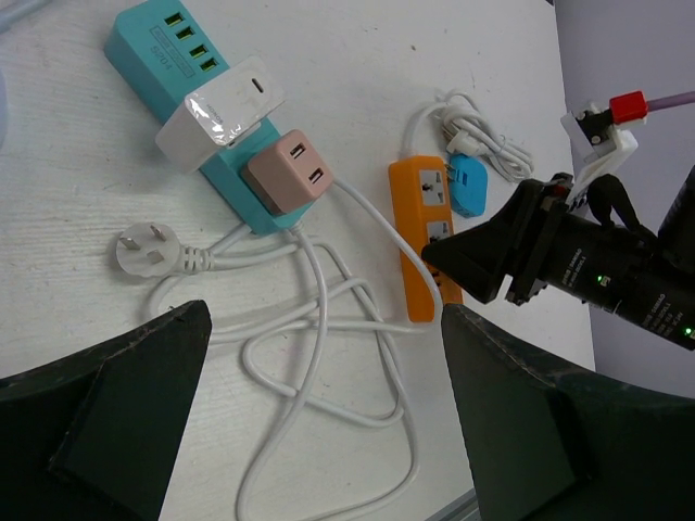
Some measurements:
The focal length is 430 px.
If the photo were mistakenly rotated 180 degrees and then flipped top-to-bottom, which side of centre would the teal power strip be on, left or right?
right
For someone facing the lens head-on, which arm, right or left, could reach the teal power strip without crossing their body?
right
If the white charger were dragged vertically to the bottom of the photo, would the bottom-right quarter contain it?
no
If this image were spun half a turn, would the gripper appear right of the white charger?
no
